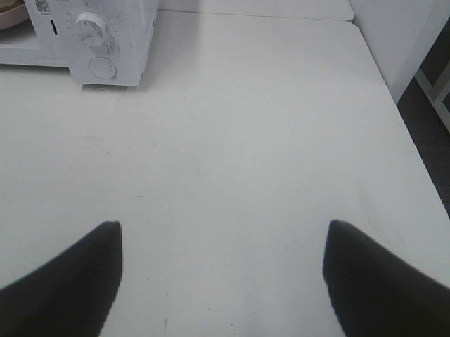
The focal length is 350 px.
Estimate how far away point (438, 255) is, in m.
0.392
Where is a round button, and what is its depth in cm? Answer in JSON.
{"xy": [102, 67], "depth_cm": 48.2}
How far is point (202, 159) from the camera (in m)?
0.453
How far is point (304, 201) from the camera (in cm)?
42.3
